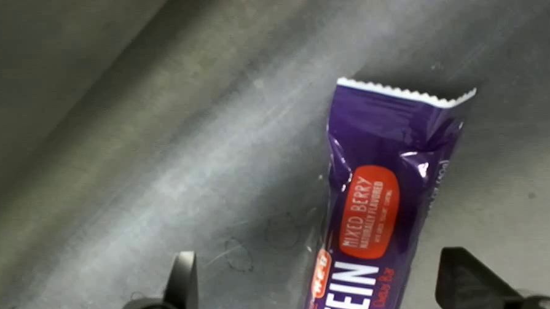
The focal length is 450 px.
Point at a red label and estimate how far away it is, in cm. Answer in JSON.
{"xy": [374, 192], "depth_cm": 16.4}
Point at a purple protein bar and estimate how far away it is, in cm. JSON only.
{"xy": [393, 126], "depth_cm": 15.5}
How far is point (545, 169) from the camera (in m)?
0.171
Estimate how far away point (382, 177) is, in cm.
16.2
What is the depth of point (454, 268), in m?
0.146
